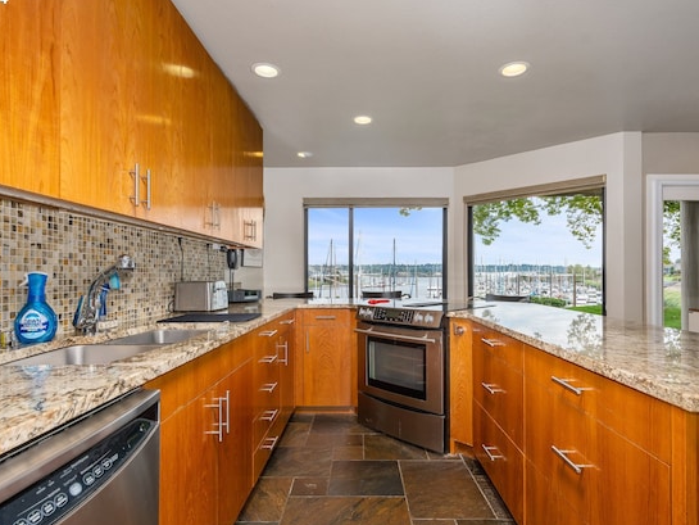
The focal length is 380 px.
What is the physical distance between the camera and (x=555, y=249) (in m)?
3.76

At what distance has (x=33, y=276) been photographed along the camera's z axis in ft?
4.29

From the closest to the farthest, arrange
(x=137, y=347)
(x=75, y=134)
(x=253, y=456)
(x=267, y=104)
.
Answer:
1. (x=75, y=134)
2. (x=137, y=347)
3. (x=253, y=456)
4. (x=267, y=104)

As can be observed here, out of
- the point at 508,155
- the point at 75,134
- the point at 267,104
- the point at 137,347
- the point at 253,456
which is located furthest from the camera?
the point at 508,155

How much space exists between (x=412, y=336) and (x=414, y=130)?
5.60 feet

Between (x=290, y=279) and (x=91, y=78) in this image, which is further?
(x=290, y=279)

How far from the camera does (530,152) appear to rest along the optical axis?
12.1 feet

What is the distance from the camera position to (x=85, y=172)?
3.84 feet

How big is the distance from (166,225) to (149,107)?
1.55ft

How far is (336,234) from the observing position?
4.38 metres

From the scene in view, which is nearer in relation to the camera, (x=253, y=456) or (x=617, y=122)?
(x=253, y=456)

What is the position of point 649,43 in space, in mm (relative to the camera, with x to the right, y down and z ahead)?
(1527, -1114, 1862)

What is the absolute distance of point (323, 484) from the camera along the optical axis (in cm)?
210

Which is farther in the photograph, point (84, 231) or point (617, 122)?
point (617, 122)

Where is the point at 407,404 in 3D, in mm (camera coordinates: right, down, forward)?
(400, 977, 2574)

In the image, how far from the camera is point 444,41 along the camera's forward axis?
1.87 meters

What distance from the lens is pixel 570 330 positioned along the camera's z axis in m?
1.59

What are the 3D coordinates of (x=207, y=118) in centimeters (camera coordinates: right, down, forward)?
(-75, -76, 201)

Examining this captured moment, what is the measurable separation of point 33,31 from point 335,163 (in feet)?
10.7

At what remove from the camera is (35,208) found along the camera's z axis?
1.40 metres

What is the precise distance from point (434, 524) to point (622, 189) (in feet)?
9.86

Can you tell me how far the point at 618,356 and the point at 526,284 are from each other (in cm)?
307

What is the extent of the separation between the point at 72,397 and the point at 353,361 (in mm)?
2506
